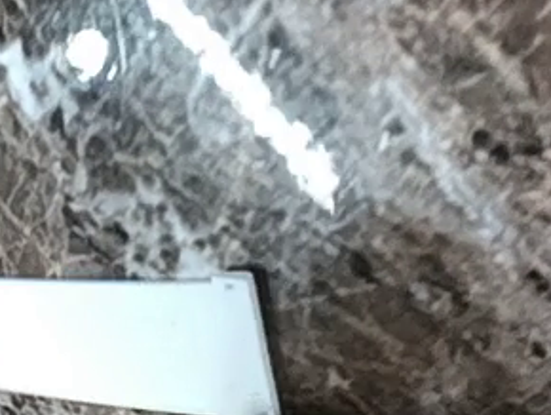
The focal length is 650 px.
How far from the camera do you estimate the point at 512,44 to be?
71mm

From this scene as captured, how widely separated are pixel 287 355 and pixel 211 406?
18mm

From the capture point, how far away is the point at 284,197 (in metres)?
0.09

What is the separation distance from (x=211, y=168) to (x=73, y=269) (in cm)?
3.3

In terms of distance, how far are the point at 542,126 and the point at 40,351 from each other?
0.09 m

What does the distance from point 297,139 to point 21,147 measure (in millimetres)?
47

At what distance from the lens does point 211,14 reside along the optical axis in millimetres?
82

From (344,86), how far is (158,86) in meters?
0.03

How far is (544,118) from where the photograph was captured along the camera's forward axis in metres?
0.07

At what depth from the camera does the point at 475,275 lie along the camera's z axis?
82mm

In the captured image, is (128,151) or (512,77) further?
(128,151)

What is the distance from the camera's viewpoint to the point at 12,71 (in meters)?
0.10

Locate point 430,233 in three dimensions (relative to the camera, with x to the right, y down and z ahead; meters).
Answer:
(0.020, 0.003, 0.082)

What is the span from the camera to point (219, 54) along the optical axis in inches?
3.29

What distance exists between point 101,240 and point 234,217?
2.4cm

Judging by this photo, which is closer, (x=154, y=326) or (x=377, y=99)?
(x=377, y=99)

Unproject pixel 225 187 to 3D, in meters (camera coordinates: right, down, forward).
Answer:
(-0.007, -0.003, 0.089)

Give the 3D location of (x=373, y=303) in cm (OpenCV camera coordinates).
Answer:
(1.3, 1.3, 8.8)

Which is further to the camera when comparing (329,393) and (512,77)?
(329,393)

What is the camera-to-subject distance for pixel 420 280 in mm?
85

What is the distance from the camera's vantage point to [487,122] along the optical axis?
0.247 ft
